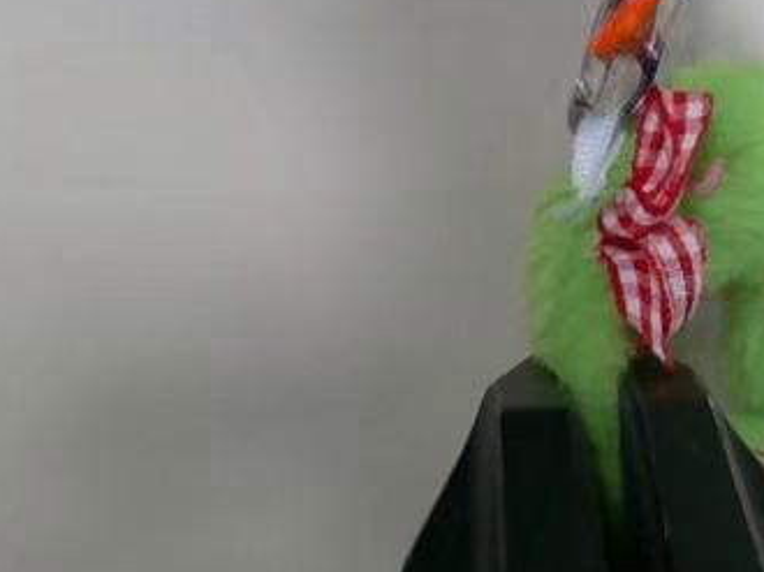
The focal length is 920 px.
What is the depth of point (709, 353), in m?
0.10
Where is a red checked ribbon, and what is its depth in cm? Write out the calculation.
Location: (654, 253)
Endpoints: (648, 345), (659, 88)
Apparent size = √((659 - 648)² + (345 - 88)²) = 257 px
True size ≈ 2.7 cm
Depth = focal length × true size / apparent size = 920 × 2.7 / 257 = 9.7 cm
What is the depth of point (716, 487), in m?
0.07
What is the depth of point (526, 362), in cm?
9.3
